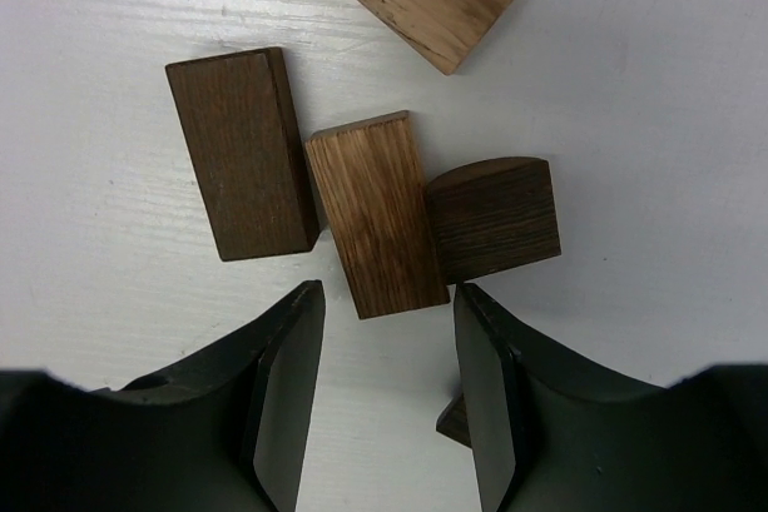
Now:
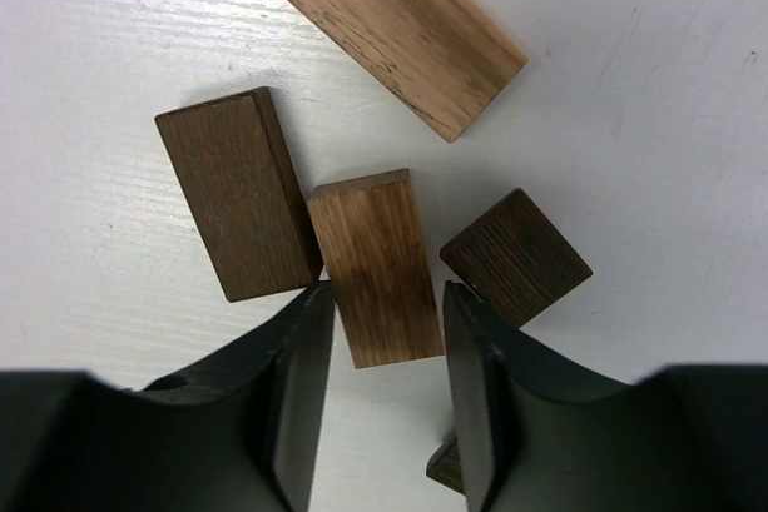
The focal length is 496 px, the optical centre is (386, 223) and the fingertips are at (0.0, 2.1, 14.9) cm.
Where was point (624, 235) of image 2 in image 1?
[631, 175]
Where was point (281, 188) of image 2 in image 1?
[285, 149]
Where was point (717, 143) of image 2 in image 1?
[729, 71]
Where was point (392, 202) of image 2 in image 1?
[391, 140]
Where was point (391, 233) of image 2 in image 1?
[391, 174]
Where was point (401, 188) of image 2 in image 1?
[400, 126]
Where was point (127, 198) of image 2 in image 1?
[127, 152]
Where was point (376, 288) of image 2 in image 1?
[378, 233]
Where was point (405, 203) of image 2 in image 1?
[404, 141]
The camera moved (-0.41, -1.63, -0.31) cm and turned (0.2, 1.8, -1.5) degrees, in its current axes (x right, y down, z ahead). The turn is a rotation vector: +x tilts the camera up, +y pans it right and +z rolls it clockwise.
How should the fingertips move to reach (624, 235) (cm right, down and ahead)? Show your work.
In image 1: (631, 175)
Lens distortion: small
Without the rotation = (631, 175) rotated by (-0.2, -1.8, 1.5) degrees = (613, 184)
Shift in y = 184 - 235 = -51 px
Pixels from centre = 184 - 223 = -39 px
Depth = (focal length * move down - pixels from centre * move ahead) / shift = (496 * (-1.63) - (-39) * (-0.31)) / (-51) = (-808.48 - 12.09) / (-51) = -820.57 / (-51) = 16.1 cm
Right of the camera = (x - centre x) * depth / focal length = (624 - 386) * 16.1 / 496 = 7.7 cm
Down from the camera = (y - centre y) * depth / focal length = (235 - 223) * 16.1 / 496 = 0.4 cm
From the fingertips = (right, down, depth) - fingertips = (7.7, 0.4, 16.1) - (0.0, 2.1, 14.9) = (7.7, -1.7, 1.2) cm
Between the fingers? no
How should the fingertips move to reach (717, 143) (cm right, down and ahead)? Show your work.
In image 1: (729, 71)
Lens distortion: small
Without the rotation = (729, 71) rotated by (-0.2, -1.8, 1.5) degrees = (710, 85)
Shift in y = 85 - 143 = -58 px
Pixels from centre = 85 - 223 = -138 px
Depth = (focal length * move down - pixels from centre * move ahead) / shift = (496 * (-1.63) - (-138) * (-0.31)) / (-58) = (-808.48 - 42.78) / (-58) = -851.26 / (-58) = 14.7 cm
Right of the camera ≈ 10.0 cm
Down from the camera ≈ -2.4 cm
From the fingertips = (right, down, depth) - fingertips = (10.0, -2.4, 14.7) - (0.0, 2.1, 14.9) = (10.0, -4.5, -0.2) cm
Between the fingers? no
